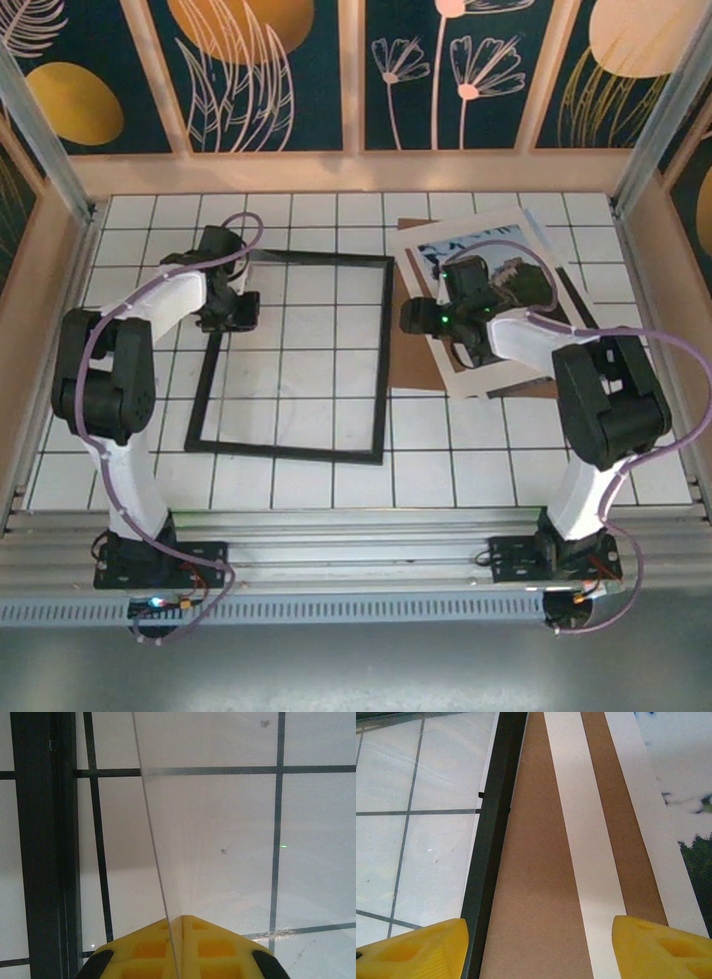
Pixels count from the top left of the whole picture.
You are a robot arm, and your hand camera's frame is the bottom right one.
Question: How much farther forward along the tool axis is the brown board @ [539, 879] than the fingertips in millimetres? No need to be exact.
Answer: 54 millimeters

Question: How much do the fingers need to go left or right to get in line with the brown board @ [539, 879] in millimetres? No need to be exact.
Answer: right: 2 millimeters

